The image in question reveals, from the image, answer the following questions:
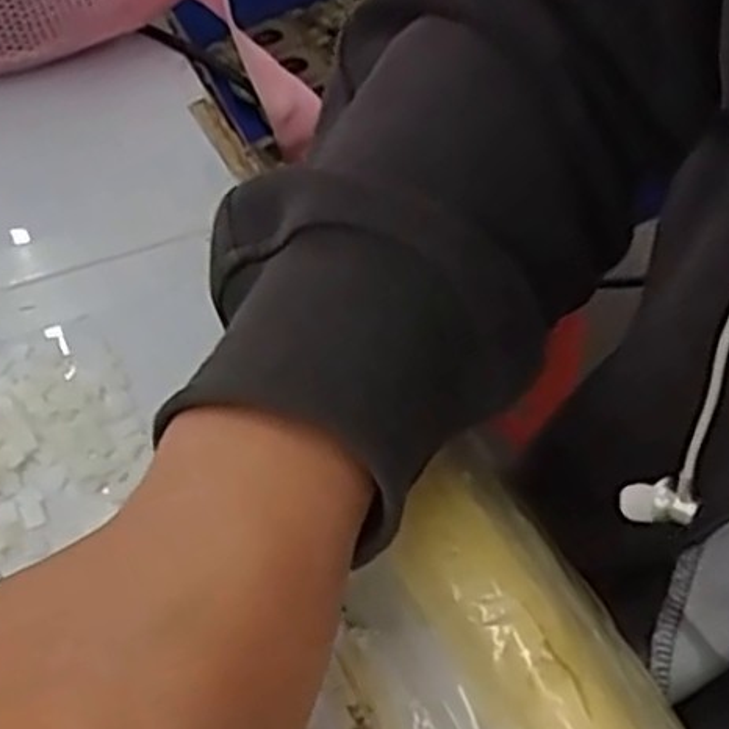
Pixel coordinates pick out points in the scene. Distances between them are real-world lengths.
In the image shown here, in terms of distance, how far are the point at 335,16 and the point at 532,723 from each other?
29.65 inches

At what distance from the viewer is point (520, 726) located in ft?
0.949

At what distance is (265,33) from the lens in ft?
2.963

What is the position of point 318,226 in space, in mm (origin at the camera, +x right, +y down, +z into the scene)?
(-14, -38, 303)

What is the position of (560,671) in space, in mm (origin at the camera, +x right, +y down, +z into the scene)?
(54, 85, 294)

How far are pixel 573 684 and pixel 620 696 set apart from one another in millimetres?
14

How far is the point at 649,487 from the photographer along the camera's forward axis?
32.2 cm

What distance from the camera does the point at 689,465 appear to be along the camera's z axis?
1.017 feet

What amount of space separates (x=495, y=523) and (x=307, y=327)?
94 mm

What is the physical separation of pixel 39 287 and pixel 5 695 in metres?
0.230

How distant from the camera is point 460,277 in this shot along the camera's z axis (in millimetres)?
306

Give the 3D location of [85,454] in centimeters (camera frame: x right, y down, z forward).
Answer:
(-9.7, 3.1, 35.8)

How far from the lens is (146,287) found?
0.415 metres

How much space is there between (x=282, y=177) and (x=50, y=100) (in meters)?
0.252

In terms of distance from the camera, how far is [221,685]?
21.6cm

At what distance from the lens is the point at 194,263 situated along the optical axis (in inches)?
16.52

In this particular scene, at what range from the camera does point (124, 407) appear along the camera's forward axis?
1.224 ft
